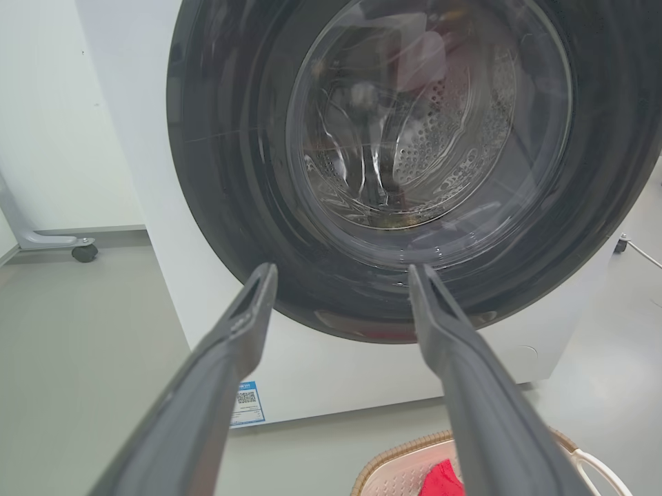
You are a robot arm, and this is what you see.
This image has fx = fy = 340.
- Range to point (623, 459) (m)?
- ~0.502 m
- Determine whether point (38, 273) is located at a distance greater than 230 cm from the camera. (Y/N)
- N
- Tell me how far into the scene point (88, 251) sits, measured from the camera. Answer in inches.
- ~39.1 in
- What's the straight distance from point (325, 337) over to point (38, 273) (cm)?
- ~92.6 cm
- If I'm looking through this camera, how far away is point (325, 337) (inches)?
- ~17.4 in
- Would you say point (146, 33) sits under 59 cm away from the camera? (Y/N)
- Y
